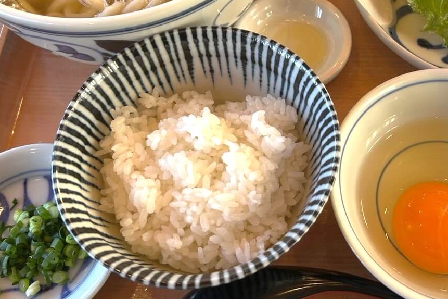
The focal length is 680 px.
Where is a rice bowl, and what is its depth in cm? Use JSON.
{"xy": [259, 147], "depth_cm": 29.5}
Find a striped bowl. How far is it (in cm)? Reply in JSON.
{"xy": [183, 73], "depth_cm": 32.0}
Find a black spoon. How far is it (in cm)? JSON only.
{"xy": [294, 289], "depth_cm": 28.6}
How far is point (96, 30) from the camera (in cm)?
28.5
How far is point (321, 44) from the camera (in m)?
0.375
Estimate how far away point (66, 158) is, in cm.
28.1
